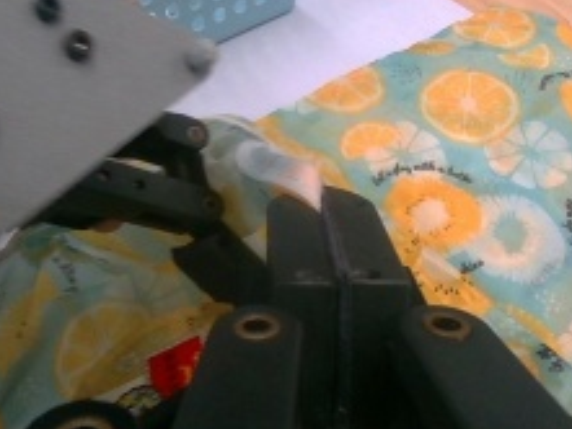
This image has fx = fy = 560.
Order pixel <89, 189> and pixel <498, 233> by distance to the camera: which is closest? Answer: pixel <89, 189>
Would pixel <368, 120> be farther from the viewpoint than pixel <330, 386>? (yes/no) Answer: yes
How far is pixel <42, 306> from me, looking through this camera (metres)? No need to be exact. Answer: 0.22
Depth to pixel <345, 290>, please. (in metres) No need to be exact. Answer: 0.10
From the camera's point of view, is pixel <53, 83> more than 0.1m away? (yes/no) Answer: no
